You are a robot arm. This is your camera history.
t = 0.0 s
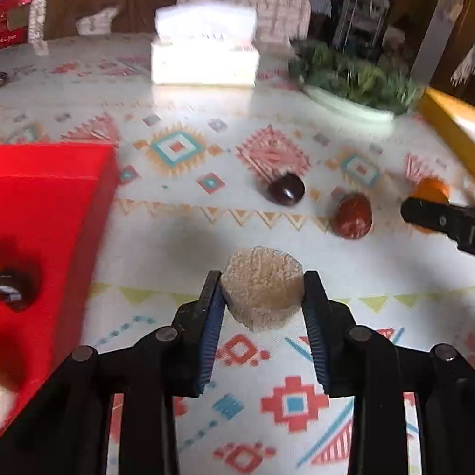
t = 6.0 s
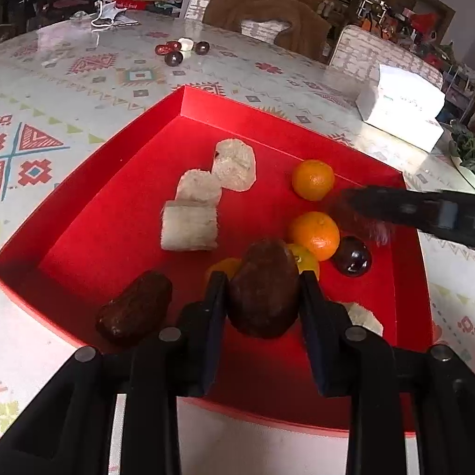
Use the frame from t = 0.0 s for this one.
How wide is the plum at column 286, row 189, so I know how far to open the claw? 2.6 cm
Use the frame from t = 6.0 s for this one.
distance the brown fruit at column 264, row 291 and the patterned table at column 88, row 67 38.9 cm
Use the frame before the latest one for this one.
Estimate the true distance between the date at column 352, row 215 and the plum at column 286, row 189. 5.1 cm
